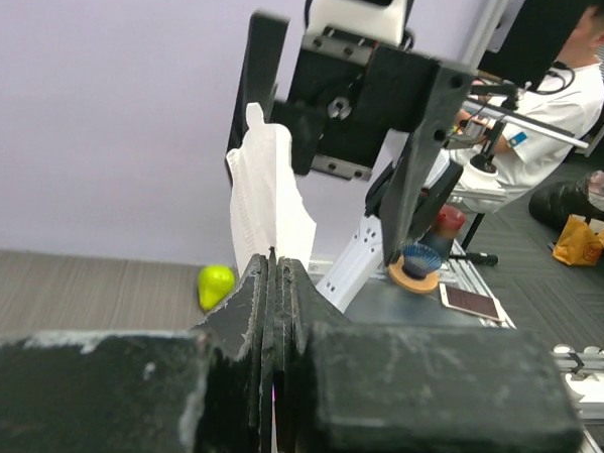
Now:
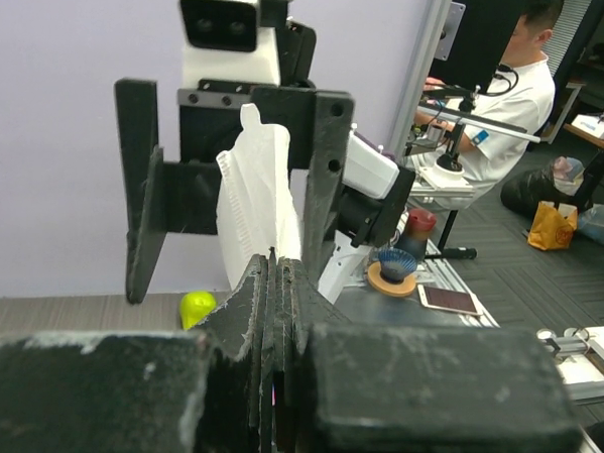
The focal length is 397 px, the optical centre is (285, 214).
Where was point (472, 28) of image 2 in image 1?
[530, 20]
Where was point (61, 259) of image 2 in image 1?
[85, 219]
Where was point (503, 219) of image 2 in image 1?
[529, 229]
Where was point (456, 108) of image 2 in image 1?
[499, 106]
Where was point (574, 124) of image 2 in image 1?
out of view
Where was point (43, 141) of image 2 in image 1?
[79, 98]
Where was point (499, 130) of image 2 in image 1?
[544, 132]
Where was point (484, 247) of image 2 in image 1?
[506, 255]
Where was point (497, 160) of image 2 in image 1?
[533, 166]
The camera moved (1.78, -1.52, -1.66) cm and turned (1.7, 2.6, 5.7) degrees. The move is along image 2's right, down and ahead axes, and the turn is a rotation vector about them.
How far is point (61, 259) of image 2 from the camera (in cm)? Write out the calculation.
Same point in image 1: (85, 219)
Lens distortion: small
Without the rotation = (85, 219) rotated by (-1.7, -2.6, -5.7) degrees = (64, 252)
Parallax in y = 252 - 259 = -7 px, too small to triangulate
Estimated depth: about 81.5 cm
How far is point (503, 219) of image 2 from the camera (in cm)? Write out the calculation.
Same point in image 1: (529, 229)
Lens distortion: small
Without the rotation = (529, 229) rotated by (-1.7, -2.6, -5.7) degrees = (506, 217)
Parallax in x = 506 - 503 = 3 px, too small to triangulate
Estimated depth: about 315.2 cm
